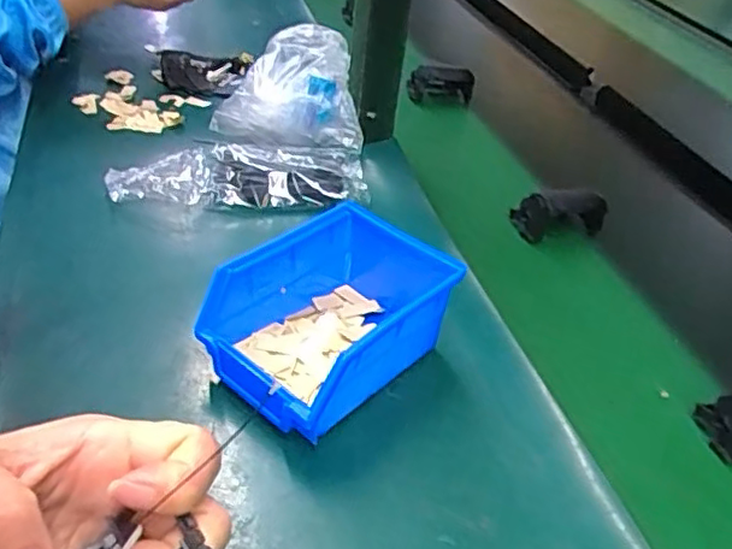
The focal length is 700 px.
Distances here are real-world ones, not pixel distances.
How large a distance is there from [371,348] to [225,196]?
0.861 feet

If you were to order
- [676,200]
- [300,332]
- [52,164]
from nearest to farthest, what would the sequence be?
[300,332]
[52,164]
[676,200]

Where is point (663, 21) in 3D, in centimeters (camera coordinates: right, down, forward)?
(50.5, -42.9, 118.3)

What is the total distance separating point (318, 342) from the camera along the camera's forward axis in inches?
18.39

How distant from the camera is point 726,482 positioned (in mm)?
427

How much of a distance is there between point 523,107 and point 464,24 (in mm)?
310

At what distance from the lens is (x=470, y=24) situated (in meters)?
1.112

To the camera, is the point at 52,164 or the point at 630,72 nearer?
the point at 52,164

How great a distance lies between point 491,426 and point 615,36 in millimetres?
881

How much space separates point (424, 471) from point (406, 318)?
0.091 m

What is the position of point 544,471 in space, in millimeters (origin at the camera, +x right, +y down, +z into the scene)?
(105, 116, 411)

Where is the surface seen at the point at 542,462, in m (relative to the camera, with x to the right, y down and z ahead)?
(0.105, 0.112, 0.416)

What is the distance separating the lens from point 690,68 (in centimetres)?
106.9

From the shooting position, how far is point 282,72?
25.94 inches

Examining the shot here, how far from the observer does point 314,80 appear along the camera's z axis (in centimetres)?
65.7

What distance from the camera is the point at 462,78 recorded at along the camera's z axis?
83.0 cm

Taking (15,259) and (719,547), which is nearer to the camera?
(719,547)

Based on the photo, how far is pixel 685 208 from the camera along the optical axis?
69.9 centimetres

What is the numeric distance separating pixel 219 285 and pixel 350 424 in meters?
0.119

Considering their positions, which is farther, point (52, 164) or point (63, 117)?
point (63, 117)

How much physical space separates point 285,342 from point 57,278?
0.619 feet

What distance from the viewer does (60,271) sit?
0.527 m

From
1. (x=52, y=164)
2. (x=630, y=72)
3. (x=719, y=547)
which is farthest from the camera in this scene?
(x=630, y=72)
